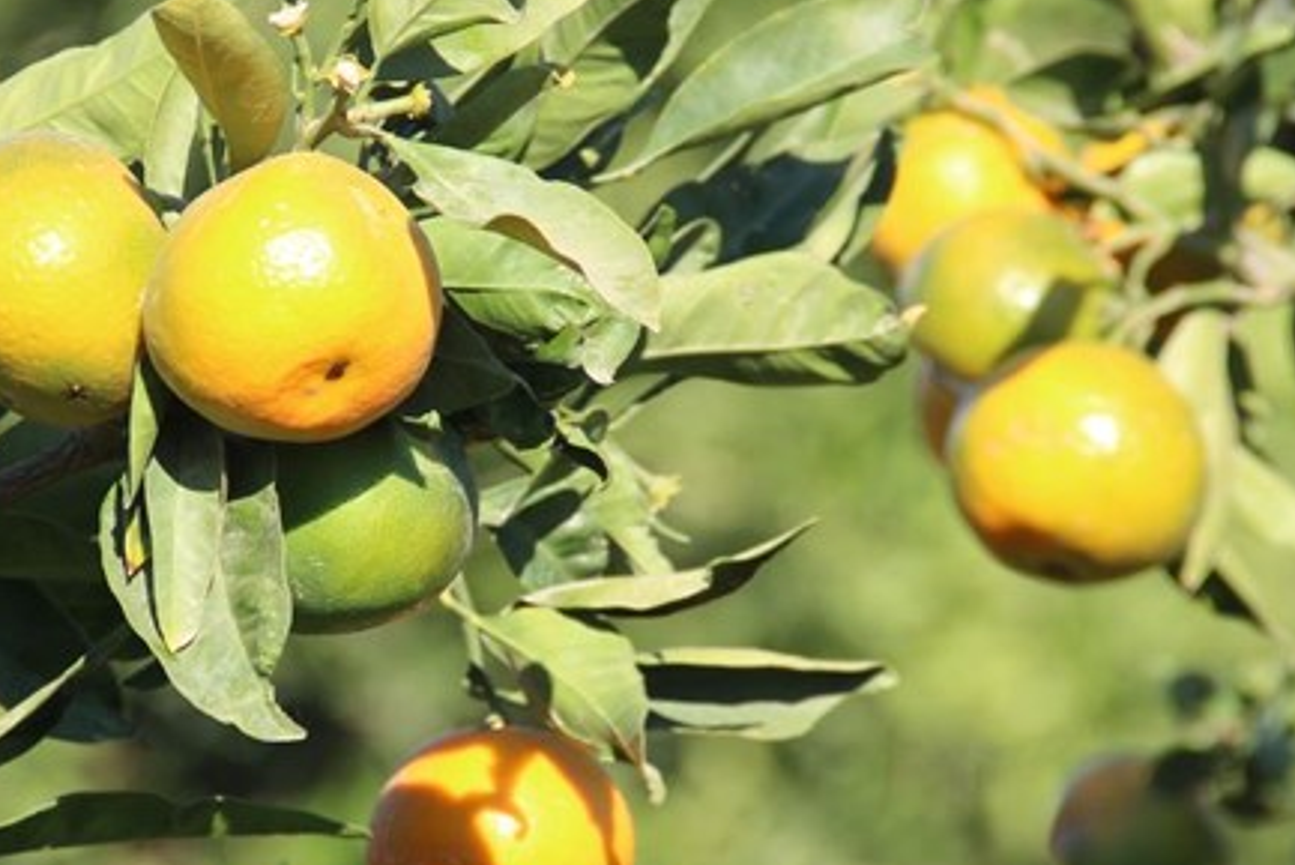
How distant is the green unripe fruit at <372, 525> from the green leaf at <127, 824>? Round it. 11 centimeters
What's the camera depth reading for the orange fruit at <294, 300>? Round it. 81 centimeters
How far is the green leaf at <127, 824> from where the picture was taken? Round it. 94 centimeters
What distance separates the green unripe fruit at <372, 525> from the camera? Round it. 87 centimeters
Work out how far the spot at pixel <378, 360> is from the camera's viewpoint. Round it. 84 centimeters
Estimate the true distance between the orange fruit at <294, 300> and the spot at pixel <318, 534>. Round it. 8 centimeters
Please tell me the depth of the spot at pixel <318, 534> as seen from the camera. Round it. 87 centimeters
